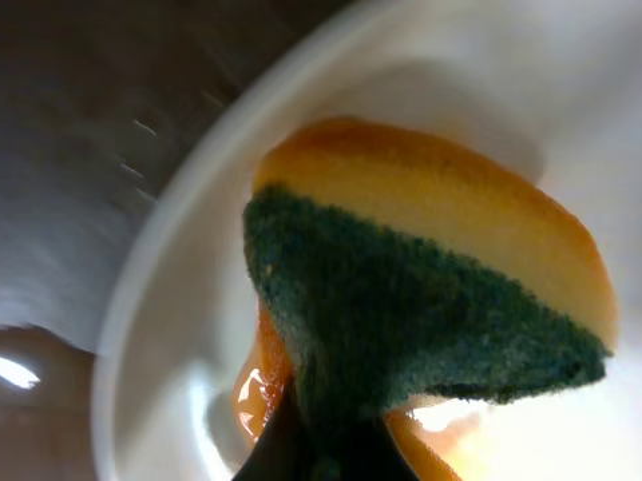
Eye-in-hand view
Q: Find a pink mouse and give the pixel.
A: pink mouse not visible
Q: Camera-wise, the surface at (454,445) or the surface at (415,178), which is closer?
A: the surface at (415,178)
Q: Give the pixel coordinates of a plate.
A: (170,336)
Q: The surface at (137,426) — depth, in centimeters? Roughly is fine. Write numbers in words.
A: ten centimetres
